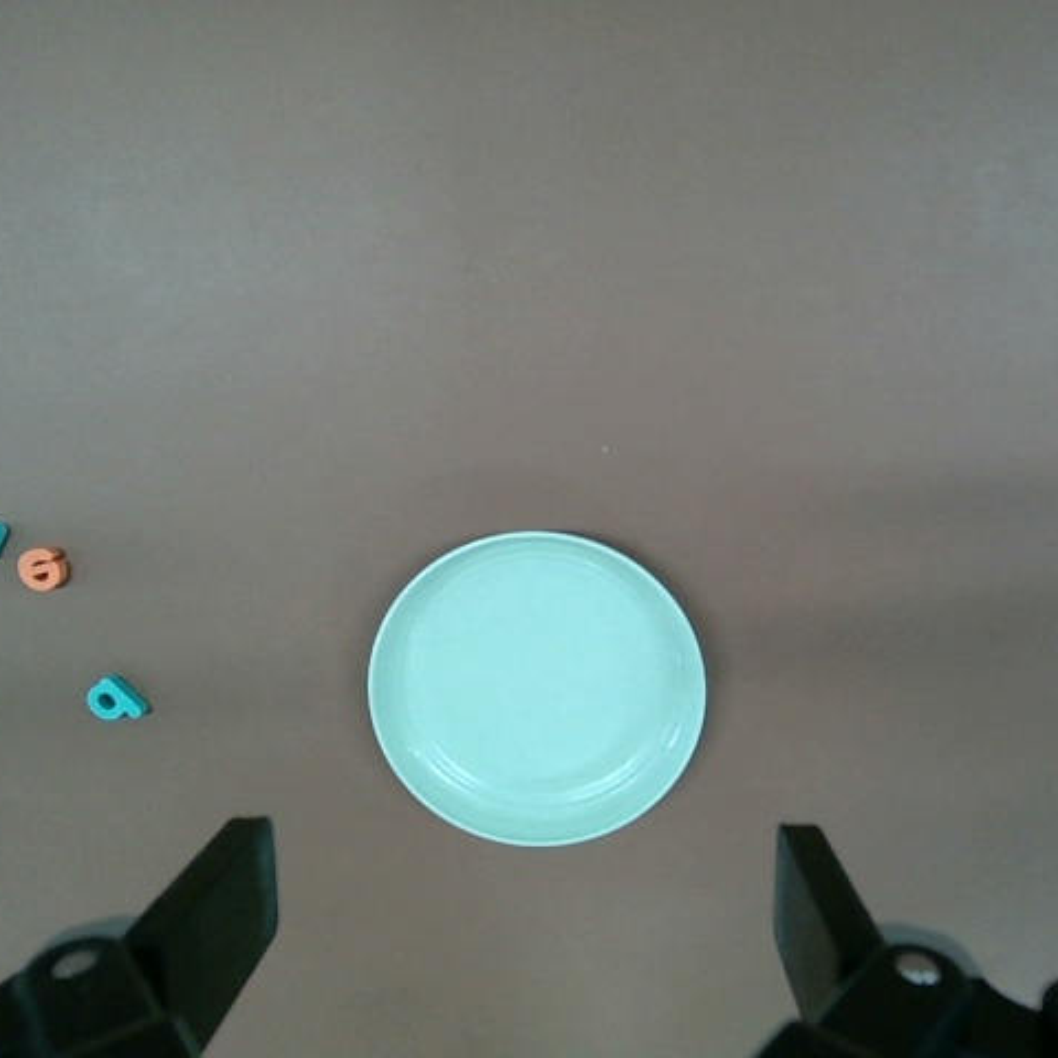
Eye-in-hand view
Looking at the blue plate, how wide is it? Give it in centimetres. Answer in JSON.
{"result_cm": 19.8}

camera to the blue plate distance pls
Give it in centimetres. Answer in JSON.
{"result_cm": 52.0}

